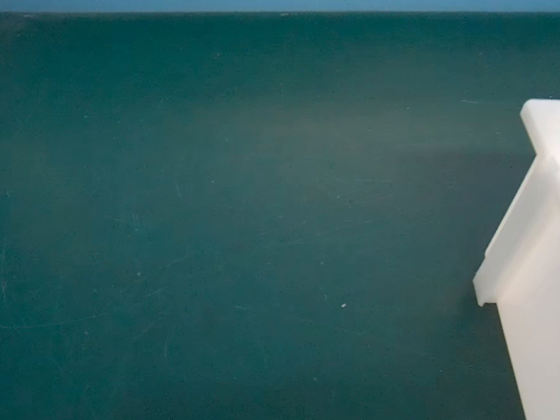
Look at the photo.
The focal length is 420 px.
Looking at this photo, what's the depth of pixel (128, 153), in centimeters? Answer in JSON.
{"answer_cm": 27}
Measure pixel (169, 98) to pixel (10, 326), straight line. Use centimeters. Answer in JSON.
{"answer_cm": 16}
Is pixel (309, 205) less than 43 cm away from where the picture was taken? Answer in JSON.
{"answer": true}
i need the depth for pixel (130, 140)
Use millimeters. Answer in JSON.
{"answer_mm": 272}
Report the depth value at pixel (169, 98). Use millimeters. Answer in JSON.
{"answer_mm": 299}
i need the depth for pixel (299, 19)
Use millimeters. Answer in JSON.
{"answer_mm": 365}
